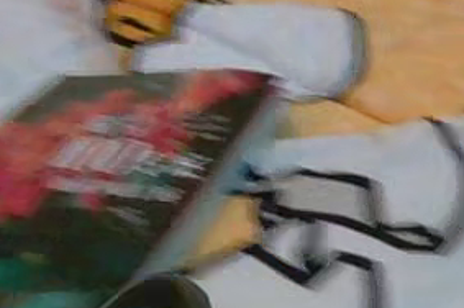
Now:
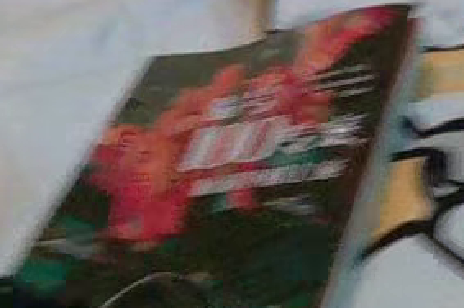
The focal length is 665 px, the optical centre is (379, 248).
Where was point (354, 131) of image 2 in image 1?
[198, 170]
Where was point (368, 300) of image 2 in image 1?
hidden
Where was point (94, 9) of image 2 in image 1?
out of view
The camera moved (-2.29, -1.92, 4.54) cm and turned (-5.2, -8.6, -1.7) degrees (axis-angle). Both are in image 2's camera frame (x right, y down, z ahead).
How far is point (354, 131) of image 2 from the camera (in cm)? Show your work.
In image 1: (198, 170)
Lens distortion: small
Without the rotation = (198, 170) rotated by (5.2, 8.6, 1.7) degrees = (303, 107)
Disparity in x = 303 - 354 = -51 px
Pixels from centre = 303 - 379 = -76 px
Depth = (focal length * move right - pixels from centre * move ahead) / disparity = (665 * (-2.29) - (-76) * 4.54) / (-51) = (-1522.85 - (-345.04)) / (-51) = -1177.81 / (-51) = 23.1 cm
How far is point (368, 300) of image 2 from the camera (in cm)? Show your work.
In image 1: hidden, so can't triangulate
Depth ≈ 20.0 cm
